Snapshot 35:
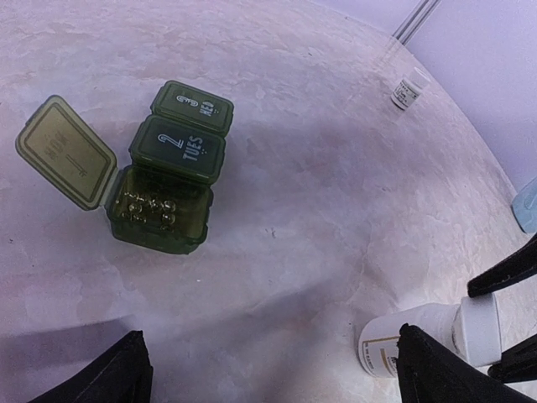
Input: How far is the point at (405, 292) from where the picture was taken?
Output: 16.9 centimeters
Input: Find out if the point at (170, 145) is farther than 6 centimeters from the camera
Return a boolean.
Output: True
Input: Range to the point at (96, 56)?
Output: 16.6 centimeters
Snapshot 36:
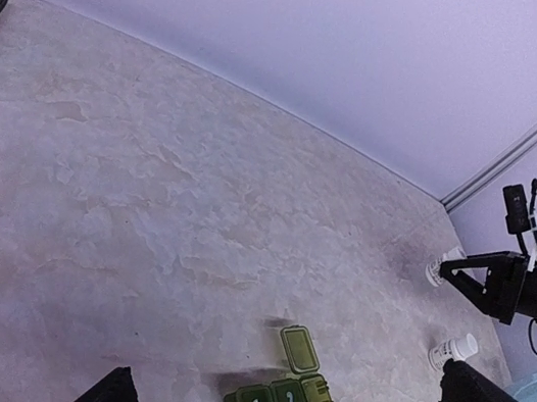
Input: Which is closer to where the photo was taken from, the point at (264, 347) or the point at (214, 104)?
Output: The point at (264, 347)
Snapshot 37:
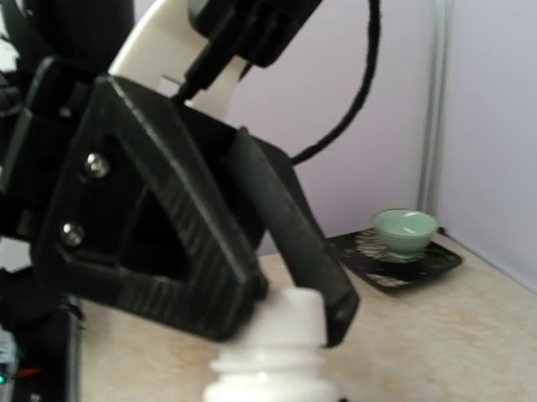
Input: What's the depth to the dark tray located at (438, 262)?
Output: 73.2 centimeters
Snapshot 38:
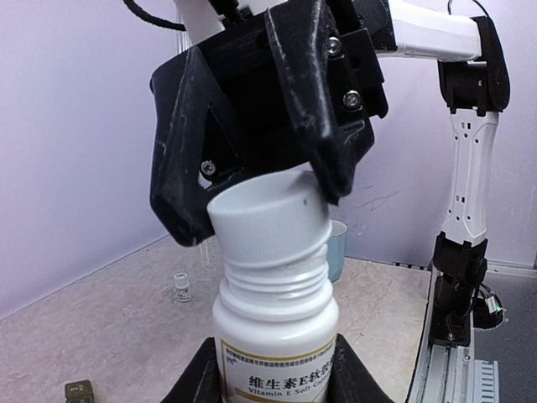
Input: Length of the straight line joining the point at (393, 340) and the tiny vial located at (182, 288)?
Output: 38.3 centimeters
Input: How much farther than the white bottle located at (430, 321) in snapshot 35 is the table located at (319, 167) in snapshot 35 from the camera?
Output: 9.7 centimeters
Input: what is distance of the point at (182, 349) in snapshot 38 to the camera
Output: 41.0 centimeters
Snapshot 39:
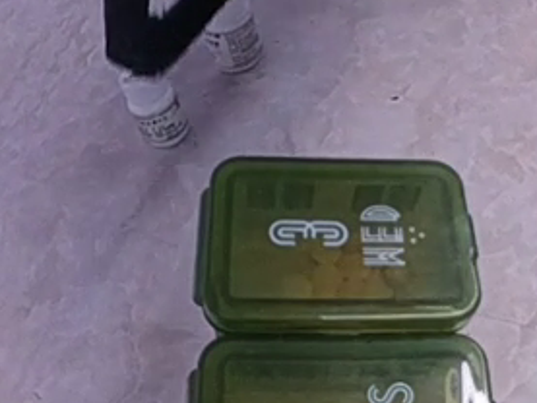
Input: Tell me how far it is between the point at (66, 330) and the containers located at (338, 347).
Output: 28.7 centimeters
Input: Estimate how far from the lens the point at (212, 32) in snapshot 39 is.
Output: 42.3 centimeters
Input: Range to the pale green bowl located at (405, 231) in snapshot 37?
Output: 79.0 centimeters
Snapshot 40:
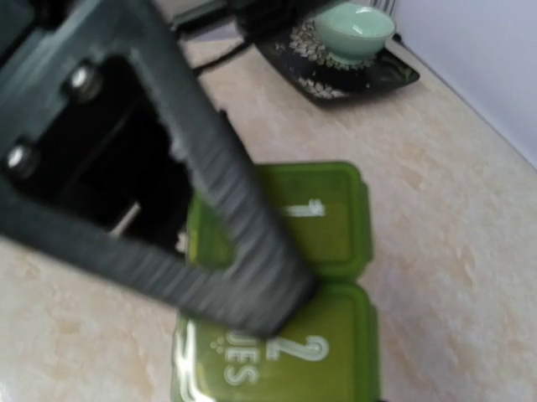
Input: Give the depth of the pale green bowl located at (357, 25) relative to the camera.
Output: 59.7 centimeters
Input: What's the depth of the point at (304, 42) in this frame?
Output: 62.2 centimeters
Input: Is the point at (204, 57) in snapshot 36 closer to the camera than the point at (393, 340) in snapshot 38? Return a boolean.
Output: False
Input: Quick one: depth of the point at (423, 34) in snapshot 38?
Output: 23.3 centimeters
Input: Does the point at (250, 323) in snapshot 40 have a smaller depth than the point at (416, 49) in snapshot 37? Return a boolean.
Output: True
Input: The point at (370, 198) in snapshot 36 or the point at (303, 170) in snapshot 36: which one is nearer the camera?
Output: The point at (303, 170) in snapshot 36
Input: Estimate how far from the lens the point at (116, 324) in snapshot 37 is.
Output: 59.4 centimeters
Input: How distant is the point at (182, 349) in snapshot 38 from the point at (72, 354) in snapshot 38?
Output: 19.7 centimeters
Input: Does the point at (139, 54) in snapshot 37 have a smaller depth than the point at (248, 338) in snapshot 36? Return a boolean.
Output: True
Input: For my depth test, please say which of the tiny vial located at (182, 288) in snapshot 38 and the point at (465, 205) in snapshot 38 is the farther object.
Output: The tiny vial located at (182, 288) in snapshot 38
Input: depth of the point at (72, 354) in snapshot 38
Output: 37.0 centimeters
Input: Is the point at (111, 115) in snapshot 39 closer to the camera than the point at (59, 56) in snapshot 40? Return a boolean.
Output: False
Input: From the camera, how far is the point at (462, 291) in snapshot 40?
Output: 36.8 centimeters
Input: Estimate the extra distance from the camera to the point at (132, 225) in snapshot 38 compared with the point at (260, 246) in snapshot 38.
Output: 70.5 centimeters
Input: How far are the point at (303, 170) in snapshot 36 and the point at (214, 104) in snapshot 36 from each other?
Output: 14.8 centimeters
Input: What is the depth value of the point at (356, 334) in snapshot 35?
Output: 13.9 centimeters
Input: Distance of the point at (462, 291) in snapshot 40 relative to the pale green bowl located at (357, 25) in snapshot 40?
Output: 41.5 centimeters
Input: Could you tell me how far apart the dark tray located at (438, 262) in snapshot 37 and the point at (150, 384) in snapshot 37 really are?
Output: 51.7 centimeters
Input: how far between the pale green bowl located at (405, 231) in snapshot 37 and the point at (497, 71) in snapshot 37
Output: 34.4 centimeters
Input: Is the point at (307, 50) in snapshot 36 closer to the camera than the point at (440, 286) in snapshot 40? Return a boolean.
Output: False
